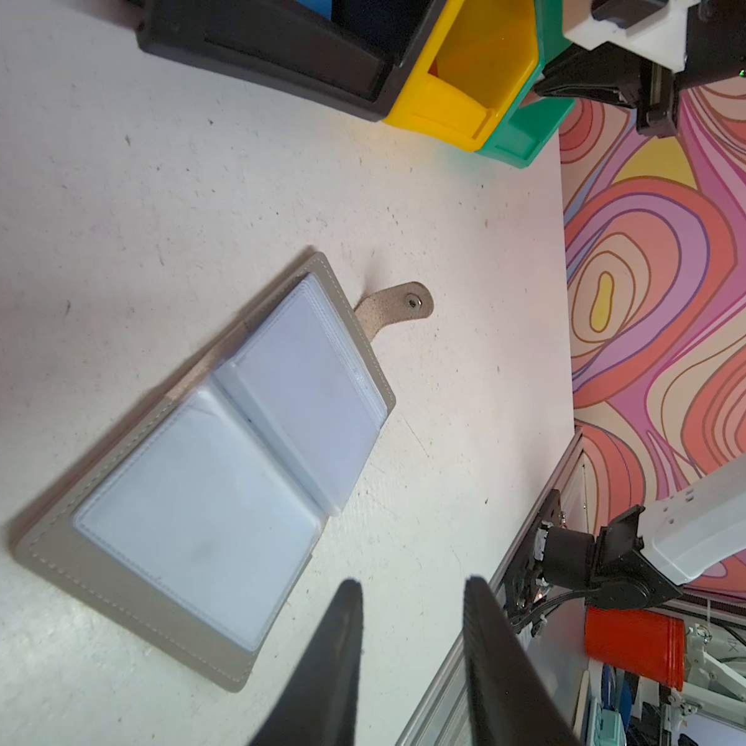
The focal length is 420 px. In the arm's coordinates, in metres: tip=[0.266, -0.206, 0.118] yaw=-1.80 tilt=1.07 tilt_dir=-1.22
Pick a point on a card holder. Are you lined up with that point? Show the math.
Card holder: at (226, 465)
Where the gripper would land if lowered straight down: (169, 524)
Offset right in the image: about 0.022 m
Offset up in the image: about 0.016 m
Image right, in the arm's axes = (cos(yaw), sin(yaw)) = (cos(-1.80), sin(-1.80)) = (-0.227, -0.974)
Image up, in the arm's axes = (-sin(yaw), cos(yaw)) = (0.974, -0.227)
Move = offset right * image right + offset up * image up = 0.022 * (-0.227, -0.974) + 0.016 * (0.974, -0.227) = (0.011, -0.025) m
Goal = tip + move = (0.266, -0.206) + (0.011, -0.025) = (0.277, -0.231) m
Length of the move = sqrt(0.011^2 + (-0.025)^2) = 0.027 m
Lined up (within 0.02 m)? 0.027 >= 0.02, so no
